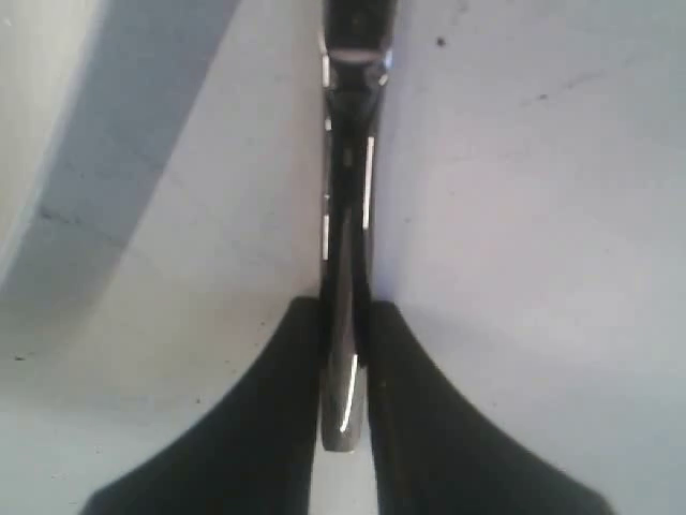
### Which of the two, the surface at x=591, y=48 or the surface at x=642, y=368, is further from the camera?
the surface at x=642, y=368

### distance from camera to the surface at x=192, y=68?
about 9 centimeters

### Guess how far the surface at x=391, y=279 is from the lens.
about 11 centimeters

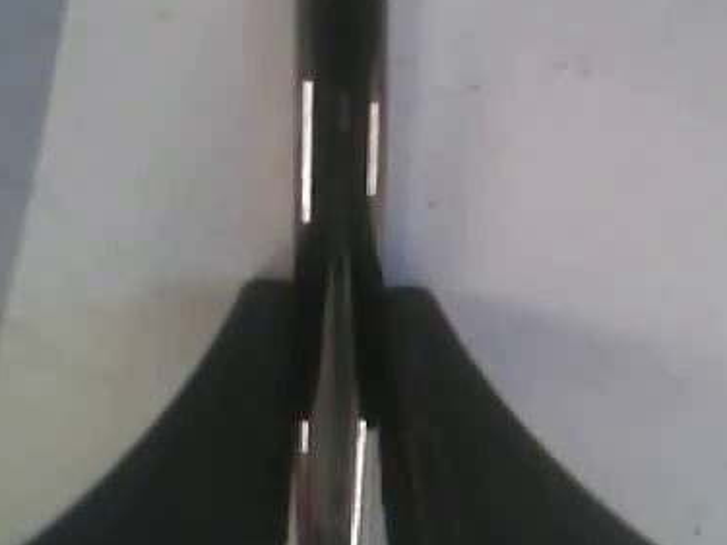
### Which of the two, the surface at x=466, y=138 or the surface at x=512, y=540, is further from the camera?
the surface at x=466, y=138

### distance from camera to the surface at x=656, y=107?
about 10 centimeters

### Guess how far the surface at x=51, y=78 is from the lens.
about 10 centimeters

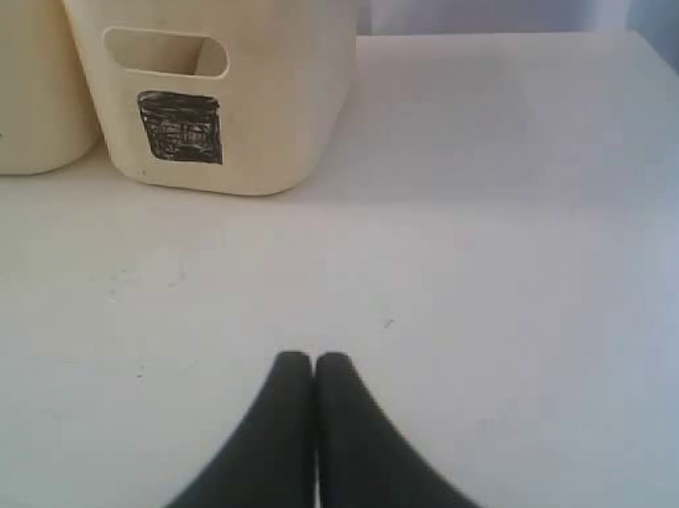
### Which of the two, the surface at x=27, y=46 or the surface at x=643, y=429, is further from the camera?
the surface at x=27, y=46

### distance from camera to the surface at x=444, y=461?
about 30 centimeters

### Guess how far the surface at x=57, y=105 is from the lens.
about 46 centimeters

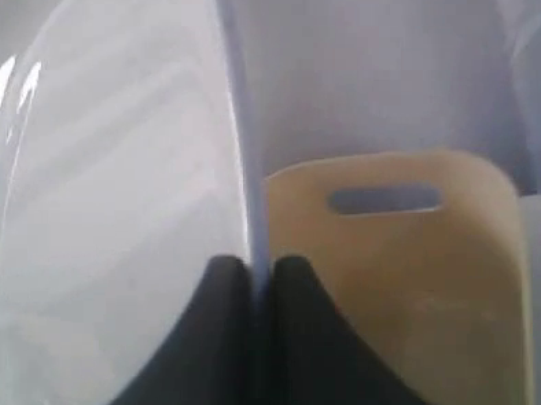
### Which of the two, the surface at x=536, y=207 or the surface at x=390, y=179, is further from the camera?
the surface at x=536, y=207

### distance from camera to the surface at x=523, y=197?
about 57 centimeters

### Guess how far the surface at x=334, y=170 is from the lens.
about 46 centimeters

